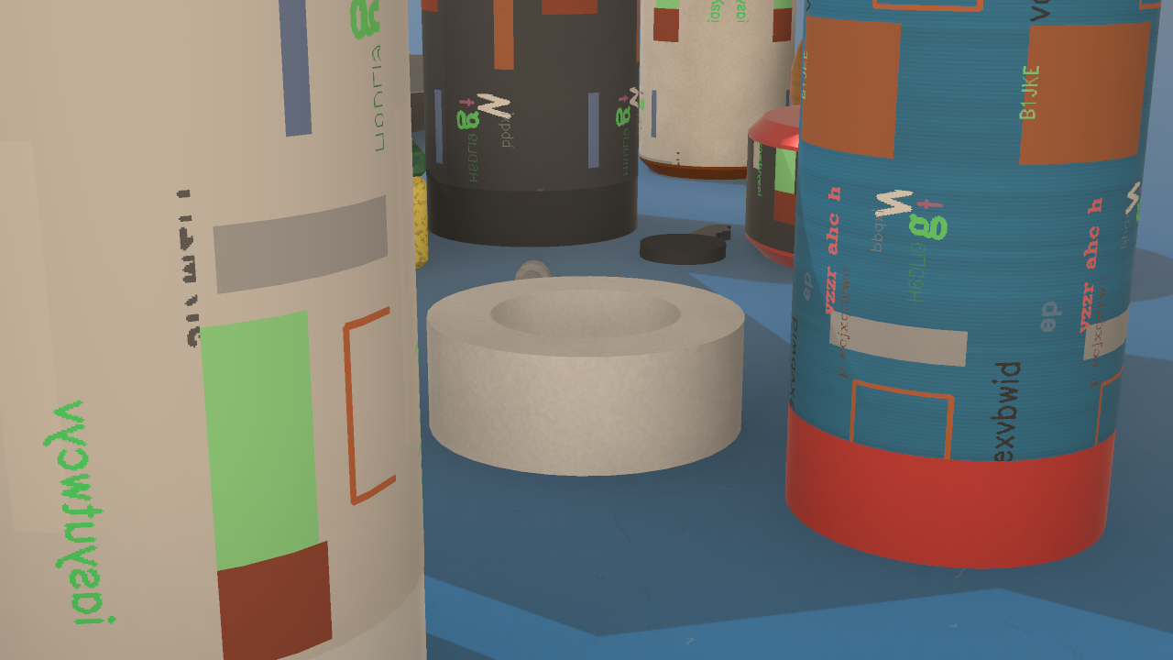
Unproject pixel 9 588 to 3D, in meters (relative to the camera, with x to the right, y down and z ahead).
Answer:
(-0.050, 0.022, 0.124)

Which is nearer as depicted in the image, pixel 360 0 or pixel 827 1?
pixel 360 0

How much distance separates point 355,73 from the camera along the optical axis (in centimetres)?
12.7

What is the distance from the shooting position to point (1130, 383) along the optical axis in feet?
0.877

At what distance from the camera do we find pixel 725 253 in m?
0.370

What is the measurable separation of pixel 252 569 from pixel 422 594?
0.029m

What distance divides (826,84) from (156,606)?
0.107m

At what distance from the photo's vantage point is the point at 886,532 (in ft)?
0.628

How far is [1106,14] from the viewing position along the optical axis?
0.172m

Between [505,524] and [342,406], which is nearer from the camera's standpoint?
[342,406]

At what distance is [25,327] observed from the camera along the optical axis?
4.64 inches

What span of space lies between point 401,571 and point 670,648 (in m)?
0.039

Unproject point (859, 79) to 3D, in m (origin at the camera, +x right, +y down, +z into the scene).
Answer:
(0.034, -0.031, 0.181)

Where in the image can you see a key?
[687,247]

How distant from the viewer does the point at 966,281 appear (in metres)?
0.179

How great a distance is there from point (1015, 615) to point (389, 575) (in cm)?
8.0

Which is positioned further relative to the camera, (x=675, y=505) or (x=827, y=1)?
(x=675, y=505)

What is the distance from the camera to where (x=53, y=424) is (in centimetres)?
12.0
